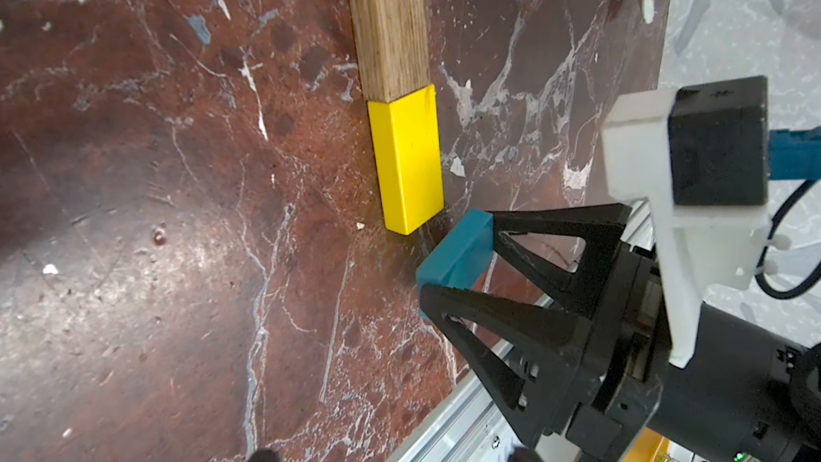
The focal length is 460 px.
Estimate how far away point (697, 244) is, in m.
0.157
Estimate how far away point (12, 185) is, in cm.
11.7
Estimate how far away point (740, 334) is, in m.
0.185
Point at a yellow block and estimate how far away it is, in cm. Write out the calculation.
Location: (404, 124)
Opposite edges: (401, 98), (419, 225)
Size in the image = √((419 - 401)² + (225 - 98)²) = 128 px
True size ≈ 5.8 cm
Depth = focal length × true size / size in the image = 460 × 5.8 / 128 = 20.8 cm
